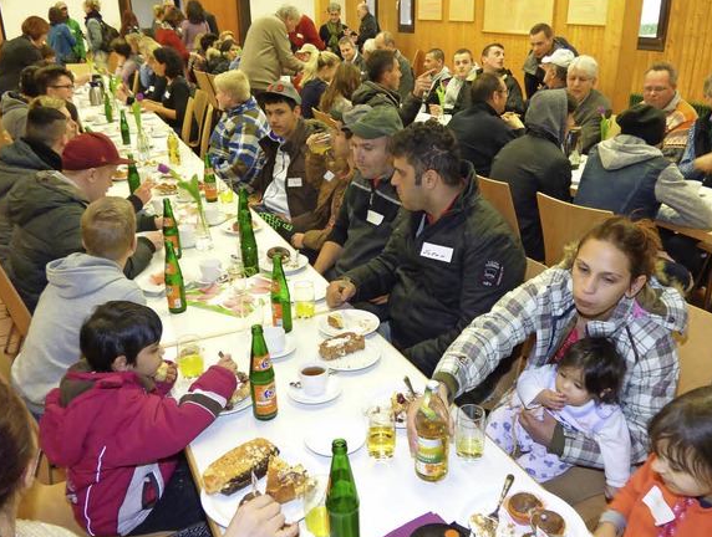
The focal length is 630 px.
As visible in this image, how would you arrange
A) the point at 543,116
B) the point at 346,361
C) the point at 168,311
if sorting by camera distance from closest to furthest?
the point at 346,361
the point at 168,311
the point at 543,116

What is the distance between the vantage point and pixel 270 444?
5.23 feet

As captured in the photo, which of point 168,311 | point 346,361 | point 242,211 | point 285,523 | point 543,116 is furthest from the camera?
point 543,116

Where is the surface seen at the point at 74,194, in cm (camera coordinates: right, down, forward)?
(-128, -34, 288)

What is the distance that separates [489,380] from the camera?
2445 mm

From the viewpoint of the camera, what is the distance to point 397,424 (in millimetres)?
1695

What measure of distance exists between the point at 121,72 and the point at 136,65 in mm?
262

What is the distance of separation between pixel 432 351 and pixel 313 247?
1384 mm

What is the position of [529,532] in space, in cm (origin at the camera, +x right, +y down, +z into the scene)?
(37, 57, 134)

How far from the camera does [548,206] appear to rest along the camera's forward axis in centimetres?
325

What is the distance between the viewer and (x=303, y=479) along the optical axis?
1.46 m

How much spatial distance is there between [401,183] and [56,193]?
1.56 m

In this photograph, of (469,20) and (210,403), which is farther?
(469,20)

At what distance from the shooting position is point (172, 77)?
22.6 ft

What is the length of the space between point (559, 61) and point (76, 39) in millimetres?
8083

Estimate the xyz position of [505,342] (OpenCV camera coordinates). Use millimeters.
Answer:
(477, 235, 1986)

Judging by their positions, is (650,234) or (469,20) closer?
(650,234)

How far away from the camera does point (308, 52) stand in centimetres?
804

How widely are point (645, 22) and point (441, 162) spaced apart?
6732 mm

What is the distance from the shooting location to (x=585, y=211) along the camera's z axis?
9.83ft

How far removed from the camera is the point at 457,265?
95.1 inches

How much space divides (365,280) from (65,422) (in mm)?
1411

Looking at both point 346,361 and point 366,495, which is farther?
point 346,361
